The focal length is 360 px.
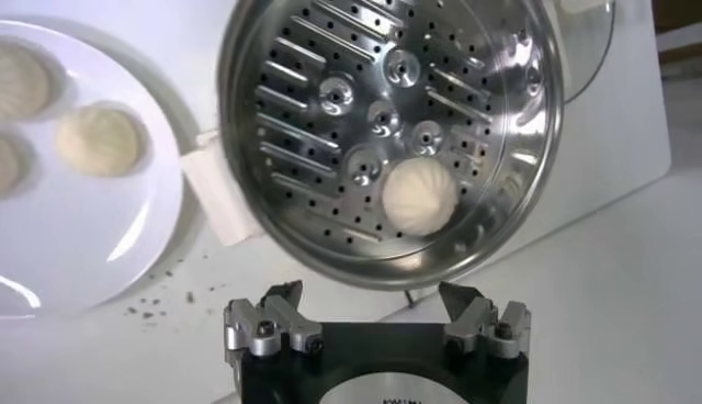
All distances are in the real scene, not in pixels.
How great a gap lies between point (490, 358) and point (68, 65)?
48.8cm

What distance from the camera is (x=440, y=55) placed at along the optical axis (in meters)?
0.365

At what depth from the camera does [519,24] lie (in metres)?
0.331

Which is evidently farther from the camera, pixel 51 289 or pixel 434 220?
pixel 51 289

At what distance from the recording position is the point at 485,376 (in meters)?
0.135

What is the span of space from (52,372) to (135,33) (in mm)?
423

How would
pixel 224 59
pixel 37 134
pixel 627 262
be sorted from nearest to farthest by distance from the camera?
pixel 224 59, pixel 37 134, pixel 627 262

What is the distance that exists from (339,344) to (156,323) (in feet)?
1.370

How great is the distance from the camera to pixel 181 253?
1.529 ft

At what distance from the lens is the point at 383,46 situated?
13.74 inches

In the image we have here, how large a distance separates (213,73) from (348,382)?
0.428 meters

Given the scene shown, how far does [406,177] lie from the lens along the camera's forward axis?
0.349m

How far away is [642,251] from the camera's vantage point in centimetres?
44.7

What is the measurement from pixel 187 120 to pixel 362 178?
0.796 feet

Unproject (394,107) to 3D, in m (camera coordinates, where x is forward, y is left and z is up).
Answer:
(0.362, -0.039, 0.099)

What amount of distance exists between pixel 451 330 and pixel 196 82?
42.6cm

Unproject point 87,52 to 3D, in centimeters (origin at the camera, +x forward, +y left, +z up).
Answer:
(38.8, 28.8, 16.6)

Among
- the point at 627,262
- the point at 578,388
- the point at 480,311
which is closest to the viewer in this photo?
the point at 480,311

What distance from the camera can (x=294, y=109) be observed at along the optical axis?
33.8 centimetres

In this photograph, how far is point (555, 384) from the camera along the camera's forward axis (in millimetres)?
325

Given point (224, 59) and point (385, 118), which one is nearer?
point (224, 59)

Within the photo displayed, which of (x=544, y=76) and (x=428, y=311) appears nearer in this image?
(x=544, y=76)

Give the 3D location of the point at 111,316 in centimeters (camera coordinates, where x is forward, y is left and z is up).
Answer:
(45.4, 30.7, -13.9)
